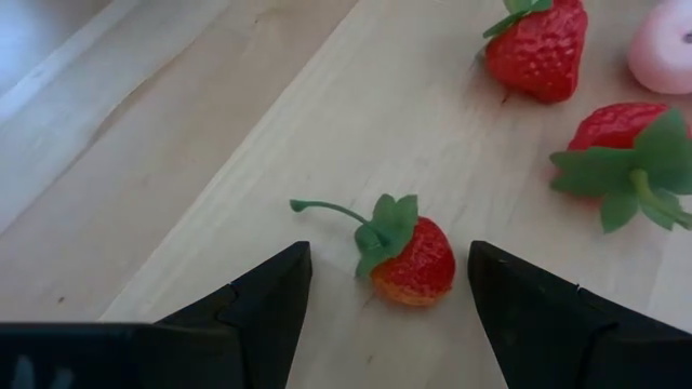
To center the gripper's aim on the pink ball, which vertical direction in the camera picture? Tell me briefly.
Up, in the camera frame.
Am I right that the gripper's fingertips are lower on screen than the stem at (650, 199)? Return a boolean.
True.
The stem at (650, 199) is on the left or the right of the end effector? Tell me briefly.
Hmm, right.
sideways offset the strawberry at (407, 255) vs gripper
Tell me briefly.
0.2 inches right to line up with the strawberry at (407, 255).
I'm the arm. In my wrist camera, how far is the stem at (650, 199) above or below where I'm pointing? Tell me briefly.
Nudge it 0.9 inches up.
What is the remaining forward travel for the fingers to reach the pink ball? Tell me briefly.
Approximately 1.3 inches.
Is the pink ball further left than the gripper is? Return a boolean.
False
